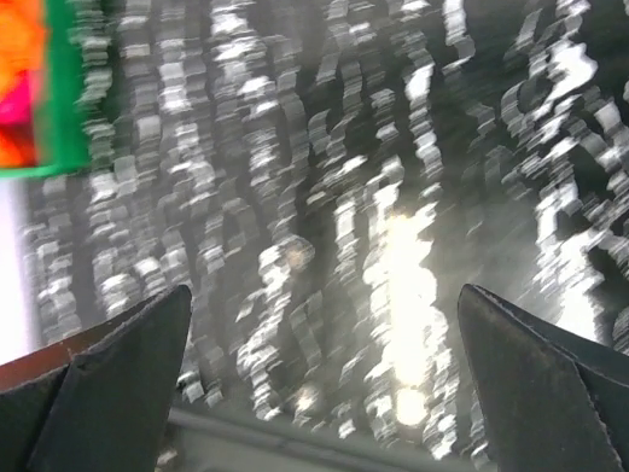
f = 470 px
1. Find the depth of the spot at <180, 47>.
~58.5 centimetres
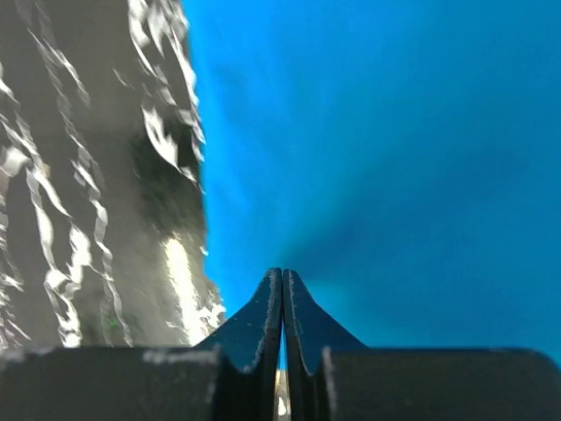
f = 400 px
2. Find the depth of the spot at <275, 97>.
~16.8 centimetres
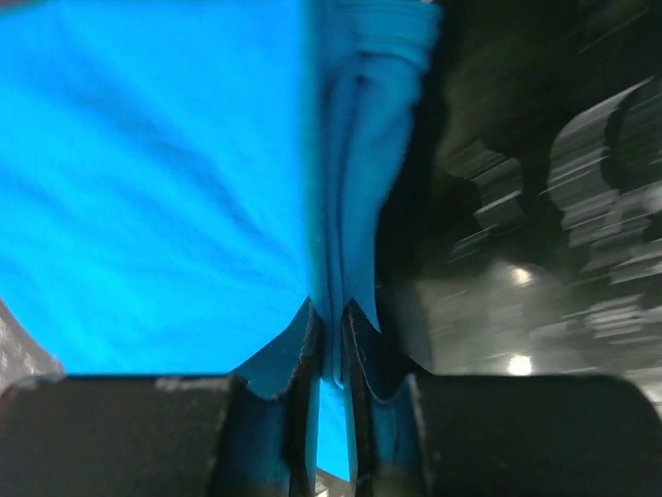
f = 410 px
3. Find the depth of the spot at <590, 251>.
~11.9 centimetres
